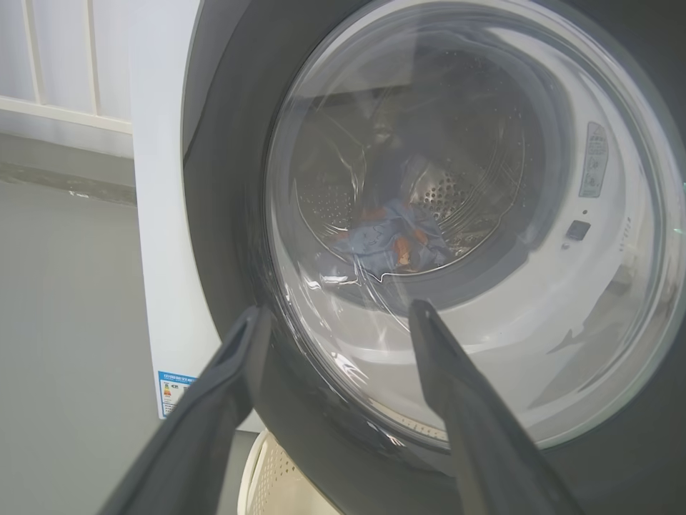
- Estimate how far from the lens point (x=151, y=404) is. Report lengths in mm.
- 569 millimeters
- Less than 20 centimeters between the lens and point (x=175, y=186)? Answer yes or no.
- No
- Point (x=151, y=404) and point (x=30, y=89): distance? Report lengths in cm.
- 90.4 centimeters
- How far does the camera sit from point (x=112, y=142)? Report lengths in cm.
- 99.1 centimeters
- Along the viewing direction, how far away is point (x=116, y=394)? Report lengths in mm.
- 571 millimeters
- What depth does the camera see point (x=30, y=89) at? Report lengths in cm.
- 87.4 centimeters
